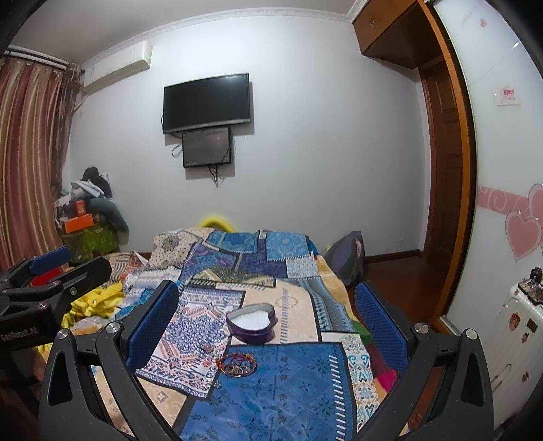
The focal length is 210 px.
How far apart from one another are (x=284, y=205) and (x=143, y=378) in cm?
156.7

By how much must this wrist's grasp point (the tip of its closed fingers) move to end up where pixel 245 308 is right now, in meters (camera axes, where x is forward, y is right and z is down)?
(0.294, -0.041, 0.143)

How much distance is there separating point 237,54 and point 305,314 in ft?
6.333

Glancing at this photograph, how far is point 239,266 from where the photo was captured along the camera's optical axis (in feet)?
2.834

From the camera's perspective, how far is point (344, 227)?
175.5 cm

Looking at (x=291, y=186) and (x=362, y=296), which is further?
(x=291, y=186)

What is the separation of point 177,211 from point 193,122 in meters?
0.756

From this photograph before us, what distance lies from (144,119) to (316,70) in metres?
1.563

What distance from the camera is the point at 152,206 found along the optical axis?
66.21 inches

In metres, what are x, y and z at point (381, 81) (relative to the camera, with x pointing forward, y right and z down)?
(1.401, 1.103, -1.340)

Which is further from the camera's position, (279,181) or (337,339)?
(279,181)

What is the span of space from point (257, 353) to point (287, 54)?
1995mm

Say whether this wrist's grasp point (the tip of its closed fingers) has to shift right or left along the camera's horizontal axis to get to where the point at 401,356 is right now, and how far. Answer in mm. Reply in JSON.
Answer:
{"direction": "right", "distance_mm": 55}

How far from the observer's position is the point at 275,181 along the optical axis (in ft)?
5.408

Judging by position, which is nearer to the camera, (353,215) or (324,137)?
(324,137)

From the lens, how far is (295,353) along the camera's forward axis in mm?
304

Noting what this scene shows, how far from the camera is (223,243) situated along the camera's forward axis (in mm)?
1026

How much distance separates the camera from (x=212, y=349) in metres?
0.334

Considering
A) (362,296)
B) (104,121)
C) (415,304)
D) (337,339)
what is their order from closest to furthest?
(362,296) < (337,339) < (415,304) < (104,121)

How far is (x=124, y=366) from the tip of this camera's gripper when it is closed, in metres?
0.097

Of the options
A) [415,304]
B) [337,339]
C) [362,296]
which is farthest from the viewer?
[415,304]

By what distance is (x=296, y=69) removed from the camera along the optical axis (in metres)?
1.400

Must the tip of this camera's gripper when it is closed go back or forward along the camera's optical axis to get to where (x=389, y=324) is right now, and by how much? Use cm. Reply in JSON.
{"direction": "back", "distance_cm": 5.4}

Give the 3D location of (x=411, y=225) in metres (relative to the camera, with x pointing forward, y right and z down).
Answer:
(1.765, 1.510, 0.010)

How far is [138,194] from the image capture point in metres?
1.651

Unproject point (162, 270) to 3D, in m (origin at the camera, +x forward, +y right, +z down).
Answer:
(0.758, -0.409, 0.185)

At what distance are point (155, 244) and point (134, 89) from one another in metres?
1.631
